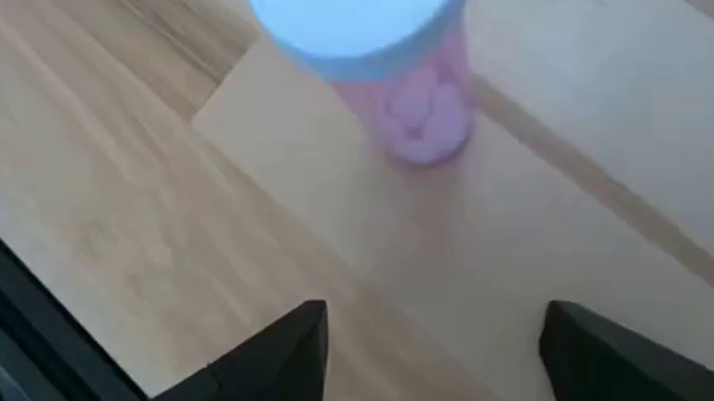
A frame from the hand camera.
Q1. Not the pixel distance, the real one: how far is the spot at <647, 201> from the spot at <141, 174>?
A1. approximately 10.7 cm

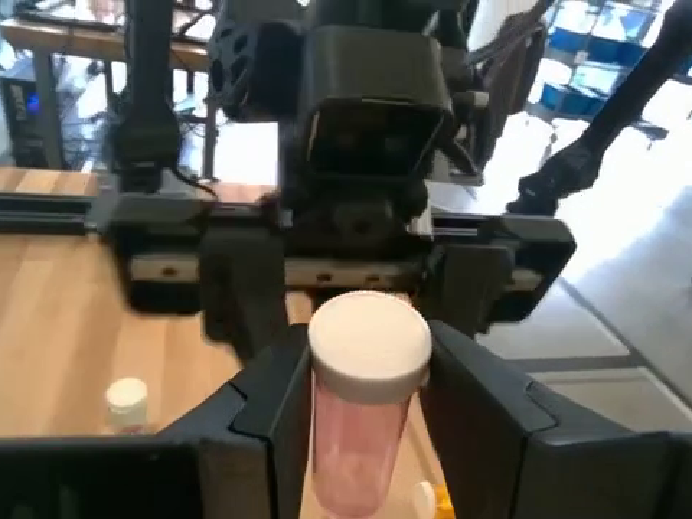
Q2. Not the pixel distance, the real one: how far is the spot at <67, 163> from the spot at <663, 420>?
A2. approximately 251.6 cm

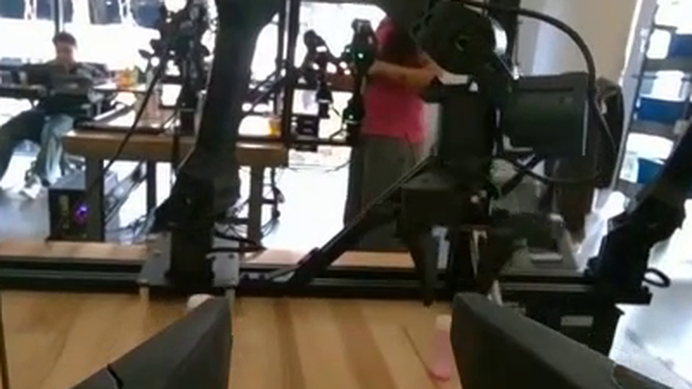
Q3. Not the pixel distance, the real one: how far is the spot at <26, 18> from the spot at <168, 370>?
A3. approximately 427.0 cm

